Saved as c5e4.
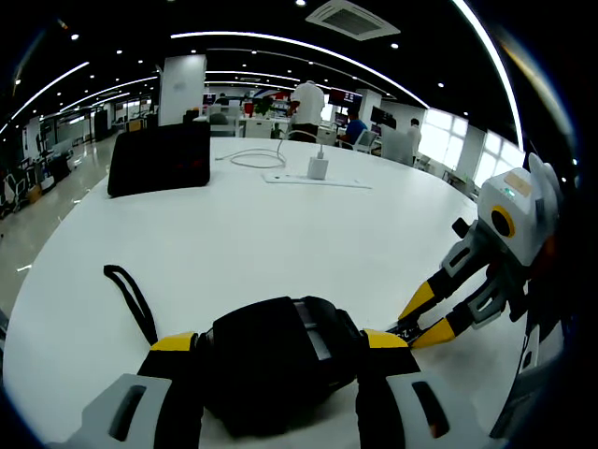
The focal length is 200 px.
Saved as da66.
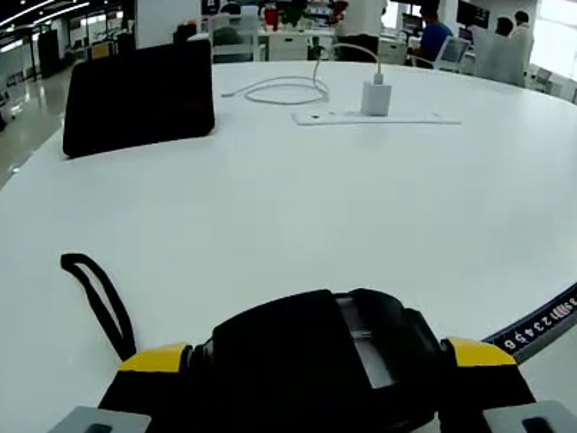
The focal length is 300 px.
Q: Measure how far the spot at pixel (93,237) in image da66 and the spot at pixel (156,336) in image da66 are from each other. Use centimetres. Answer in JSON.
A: {"value_cm": 12.1}
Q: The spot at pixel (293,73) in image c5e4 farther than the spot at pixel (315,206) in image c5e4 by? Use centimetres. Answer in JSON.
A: {"value_cm": 430.3}
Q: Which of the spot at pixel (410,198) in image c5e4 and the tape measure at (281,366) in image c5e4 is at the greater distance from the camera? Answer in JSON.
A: {"value": "spot at pixel (410,198) in image c5e4"}
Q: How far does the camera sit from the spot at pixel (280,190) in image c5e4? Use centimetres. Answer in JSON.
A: {"value_cm": 38.1}
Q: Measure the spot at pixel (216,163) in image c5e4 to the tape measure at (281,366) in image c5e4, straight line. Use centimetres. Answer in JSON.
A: {"value_cm": 50.2}
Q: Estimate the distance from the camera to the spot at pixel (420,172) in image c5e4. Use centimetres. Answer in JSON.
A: {"value_cm": 110.6}
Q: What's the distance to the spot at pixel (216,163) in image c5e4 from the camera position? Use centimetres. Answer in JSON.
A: {"value_cm": 46.8}
